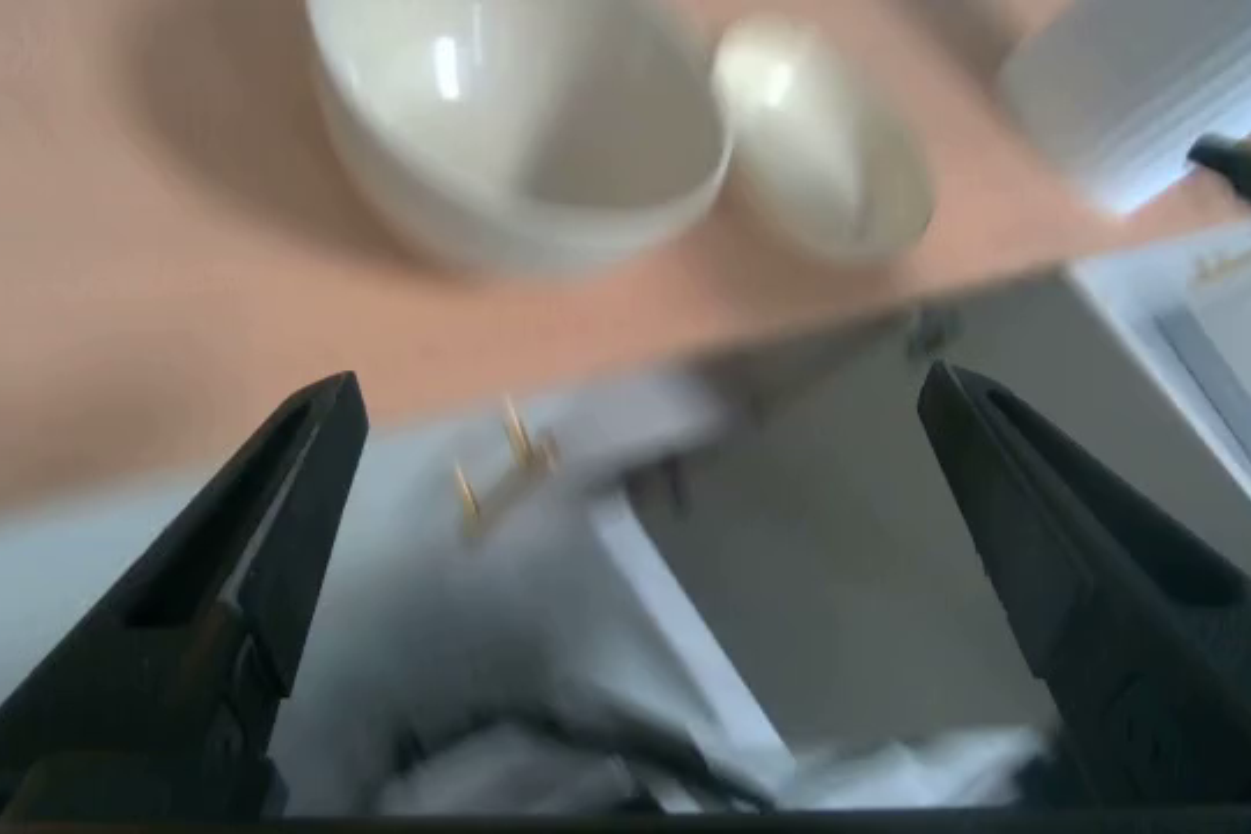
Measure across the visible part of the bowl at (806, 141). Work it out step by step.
Actual size: about 13.6 cm
Opposite edges: (721, 47), (902, 249)
Apparent size = sqrt((902 - 721)^2 + (249 - 47)^2) = 271 px
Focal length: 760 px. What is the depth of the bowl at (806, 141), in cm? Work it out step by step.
Depth = focal length * actual size / apparent size = 760 * 13.6 / 271 = 38.1 cm
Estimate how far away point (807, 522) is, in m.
0.664
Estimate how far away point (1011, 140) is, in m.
0.474
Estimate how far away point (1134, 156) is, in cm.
44.1
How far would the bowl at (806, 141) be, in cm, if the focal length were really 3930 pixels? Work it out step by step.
Depth = focal length * actual size / apparent size = 3930 * 13.6 / 271 = 197.2 cm
